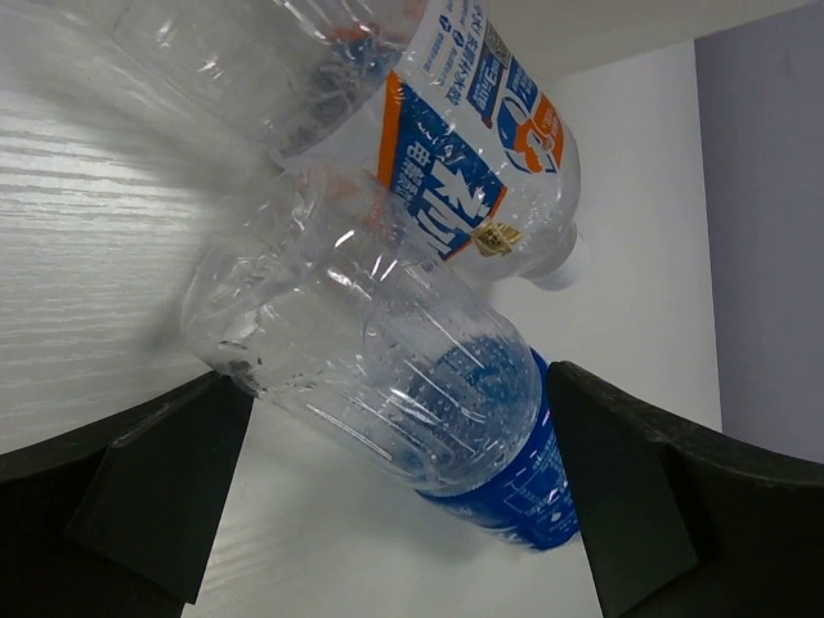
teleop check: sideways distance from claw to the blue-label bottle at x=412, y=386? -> Right by 0.2 inches
